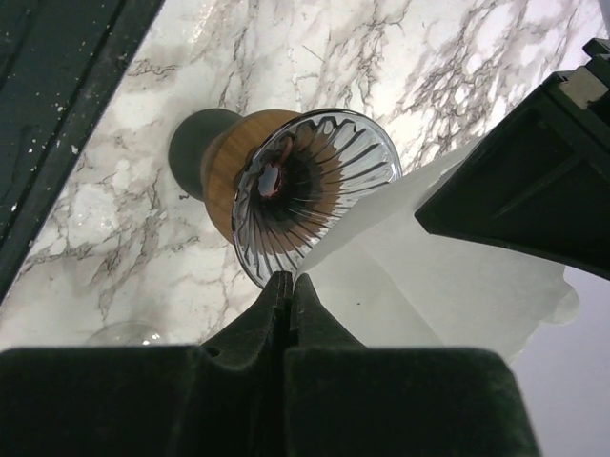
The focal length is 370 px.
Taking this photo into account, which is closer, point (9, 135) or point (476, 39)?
point (9, 135)

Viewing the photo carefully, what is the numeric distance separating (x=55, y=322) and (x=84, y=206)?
0.376 feet

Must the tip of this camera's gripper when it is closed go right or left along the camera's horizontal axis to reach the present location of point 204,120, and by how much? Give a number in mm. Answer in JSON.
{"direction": "left", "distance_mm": 85}

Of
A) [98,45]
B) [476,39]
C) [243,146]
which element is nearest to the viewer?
[243,146]

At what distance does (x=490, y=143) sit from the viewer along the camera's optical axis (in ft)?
0.438

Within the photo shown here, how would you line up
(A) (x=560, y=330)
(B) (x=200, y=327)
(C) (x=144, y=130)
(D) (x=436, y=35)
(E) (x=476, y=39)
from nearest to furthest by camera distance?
(C) (x=144, y=130) < (B) (x=200, y=327) < (D) (x=436, y=35) < (E) (x=476, y=39) < (A) (x=560, y=330)

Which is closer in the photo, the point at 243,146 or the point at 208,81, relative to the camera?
the point at 243,146

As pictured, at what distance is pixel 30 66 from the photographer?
0.274 metres

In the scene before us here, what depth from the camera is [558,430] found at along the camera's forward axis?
595mm

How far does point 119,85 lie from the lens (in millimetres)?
306

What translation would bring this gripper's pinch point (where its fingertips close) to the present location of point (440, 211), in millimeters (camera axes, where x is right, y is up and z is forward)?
(66, 28, 19)

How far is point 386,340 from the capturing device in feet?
0.500

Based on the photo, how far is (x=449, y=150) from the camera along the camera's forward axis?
0.542 m

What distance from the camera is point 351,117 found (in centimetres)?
19.4

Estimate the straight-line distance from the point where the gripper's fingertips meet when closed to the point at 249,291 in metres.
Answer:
0.305

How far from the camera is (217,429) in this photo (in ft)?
0.141

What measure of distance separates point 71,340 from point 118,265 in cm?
8.6

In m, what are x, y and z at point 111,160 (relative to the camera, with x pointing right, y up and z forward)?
(-0.171, 0.061, 0.321)

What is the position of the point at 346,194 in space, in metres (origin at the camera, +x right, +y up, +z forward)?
(0.026, 0.025, 0.256)

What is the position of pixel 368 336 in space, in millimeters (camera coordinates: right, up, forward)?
(24, -43, 151)

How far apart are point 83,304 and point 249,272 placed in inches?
9.73

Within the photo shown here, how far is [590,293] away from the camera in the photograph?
0.633 metres

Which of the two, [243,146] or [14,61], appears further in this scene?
[14,61]

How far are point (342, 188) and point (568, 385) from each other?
0.606 metres

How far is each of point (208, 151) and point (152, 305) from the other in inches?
8.45

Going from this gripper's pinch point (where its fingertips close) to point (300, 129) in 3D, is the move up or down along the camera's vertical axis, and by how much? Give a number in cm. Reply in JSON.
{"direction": "up", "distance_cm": 7.2}

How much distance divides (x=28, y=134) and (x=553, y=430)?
2.619 ft
